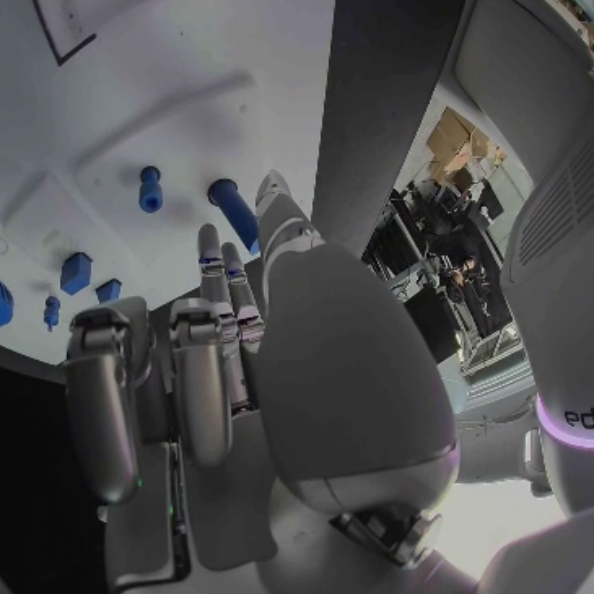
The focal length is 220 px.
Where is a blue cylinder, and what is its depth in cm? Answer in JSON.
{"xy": [150, 197], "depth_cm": 10.2}
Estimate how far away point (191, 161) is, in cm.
12.0
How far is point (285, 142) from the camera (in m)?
0.147
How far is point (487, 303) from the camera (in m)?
2.036
